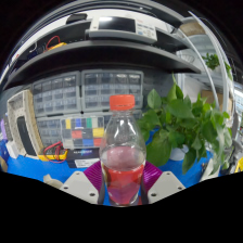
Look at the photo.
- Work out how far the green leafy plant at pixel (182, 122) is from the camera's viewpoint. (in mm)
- 272 mm
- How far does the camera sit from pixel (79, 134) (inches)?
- 14.2 in
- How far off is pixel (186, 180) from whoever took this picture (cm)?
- 23.9 cm
